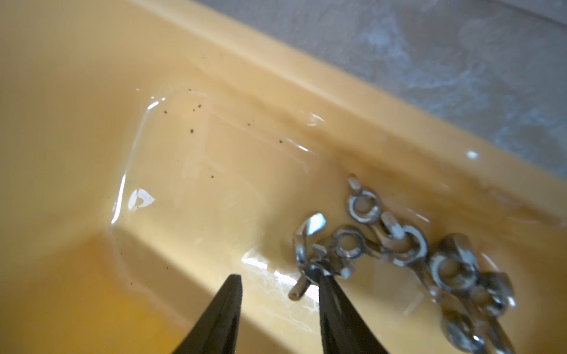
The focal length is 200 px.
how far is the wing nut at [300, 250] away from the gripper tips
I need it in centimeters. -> 2cm
